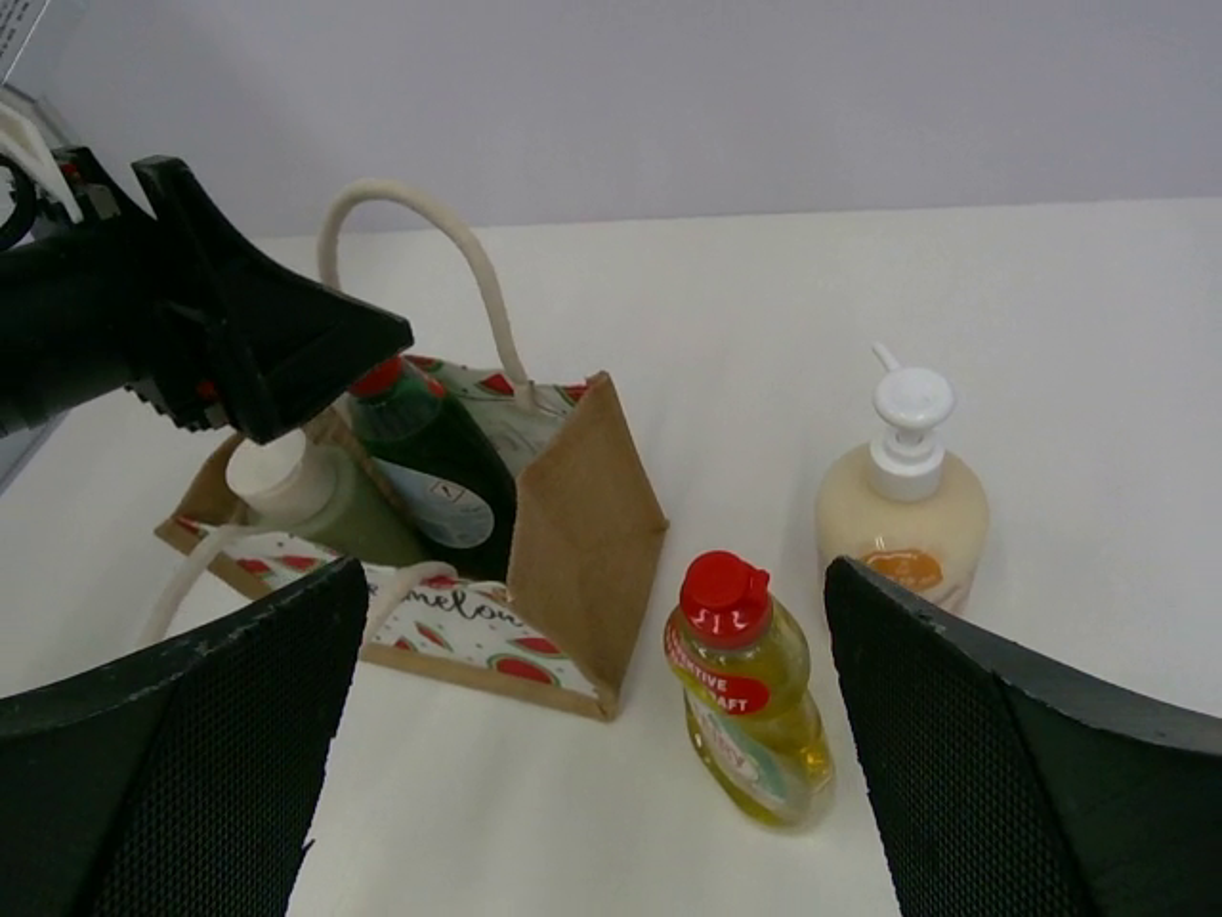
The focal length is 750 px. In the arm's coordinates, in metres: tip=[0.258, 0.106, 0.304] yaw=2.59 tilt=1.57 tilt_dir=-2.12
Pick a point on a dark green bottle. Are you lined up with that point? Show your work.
Dark green bottle: at (413, 428)
Spot straight below the gripper: (736, 874)
Error right in the image ≈ -0.131 m
Error up in the image ≈ 0.181 m
Image right, in the arm's axes = (cos(yaw), sin(yaw)) = (cos(2.59), sin(2.59)) = (-0.852, 0.524)
Image up, in the arm's axes = (-sin(yaw), cos(yaw)) = (-0.524, -0.852)
Move = error right × image right + error up × image up = -0.131 × (-0.852, 0.524) + 0.181 × (-0.524, -0.852) = (0.017, -0.223) m
Target = tip + move = (0.258, 0.106) + (0.017, -0.223) = (0.275, -0.117) m
Distance to move = √(0.017² + (-0.223)²) = 0.224 m
Lined up (within 0.02 m)? 0.224 ≥ 0.02, so no
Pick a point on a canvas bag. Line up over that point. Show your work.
Canvas bag: at (600, 581)
Spot straight below the gripper: (736, 874)
Error right in the image ≈ -0.056 m
Error up in the image ≈ 0.139 m
Image right, in the arm's axes = (cos(yaw), sin(yaw)) = (cos(2.59), sin(2.59)) = (-0.852, 0.524)
Image up, in the arm's axes = (-sin(yaw), cos(yaw)) = (-0.524, -0.852)
Move = error right × image right + error up × image up = -0.056 × (-0.852, 0.524) + 0.139 × (-0.524, -0.852) = (-0.025, -0.148) m
Target = tip + move = (0.258, 0.106) + (-0.025, -0.148) = (0.233, -0.042) m
Distance to move = √((-0.025)² + (-0.148)²) = 0.150 m
Lined up before the move (within 0.02 m)? 0.150 ≥ 0.02, so no
